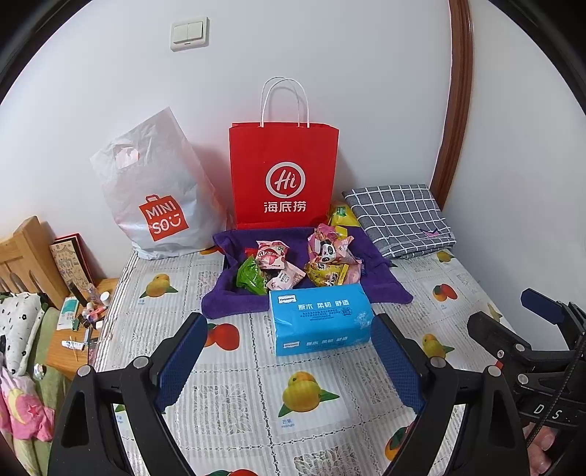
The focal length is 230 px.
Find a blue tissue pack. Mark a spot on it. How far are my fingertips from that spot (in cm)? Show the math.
Where the fingertips would meet: at (288, 313), depth ≈ 13.1 cm
Blue tissue pack: at (319, 319), depth ≈ 30.9 cm
Forward = object depth − fingertip depth = 30.9 − 13.1 = 17.8 cm
Right of the fingertips ≈ 4.3 cm
Down from the fingertips ≈ 5.7 cm
Straight-line distance = √(forward² + right² + down²) = √(17.8² + 4.3² + 5.7²) = 19.2 cm
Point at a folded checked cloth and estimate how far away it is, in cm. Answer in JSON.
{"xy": [399, 220], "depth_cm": 58.5}
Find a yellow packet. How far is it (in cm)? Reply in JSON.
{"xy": [342, 216], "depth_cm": 57.4}
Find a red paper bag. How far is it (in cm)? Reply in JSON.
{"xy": [284, 176], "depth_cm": 45.7}
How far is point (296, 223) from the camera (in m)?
0.540
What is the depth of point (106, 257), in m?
0.593
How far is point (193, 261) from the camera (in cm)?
47.5
